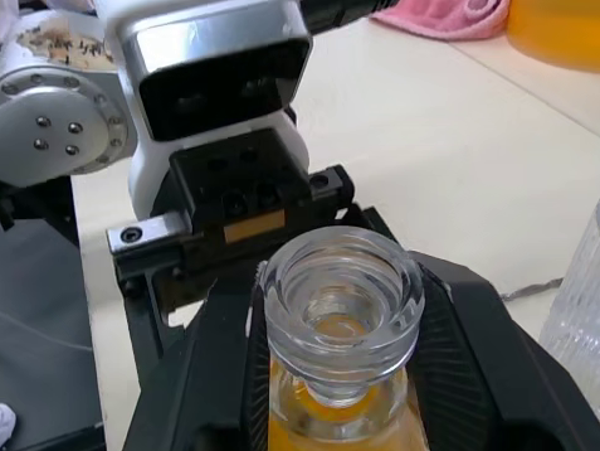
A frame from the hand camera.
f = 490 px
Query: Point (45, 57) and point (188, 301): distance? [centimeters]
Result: 11.0
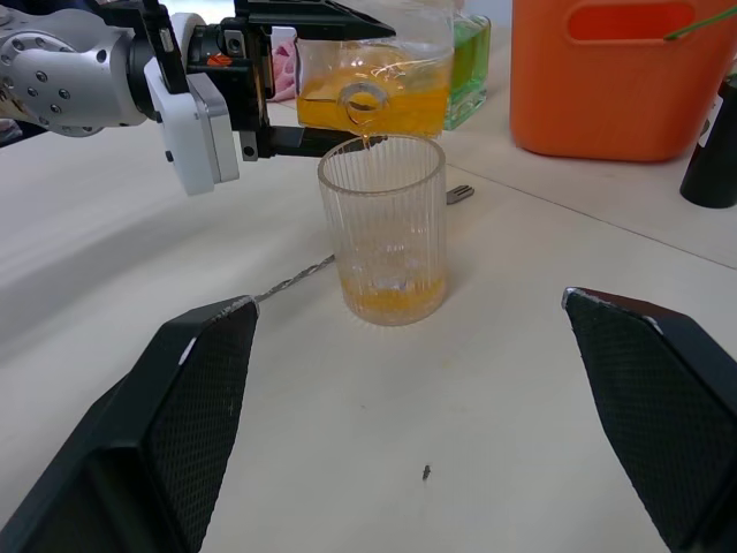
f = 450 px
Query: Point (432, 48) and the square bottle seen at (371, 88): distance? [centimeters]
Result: 4.1
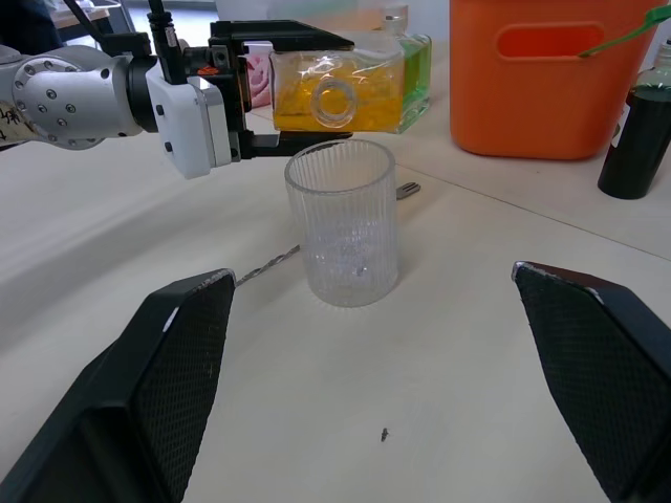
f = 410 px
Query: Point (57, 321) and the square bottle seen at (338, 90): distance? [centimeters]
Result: 25.8
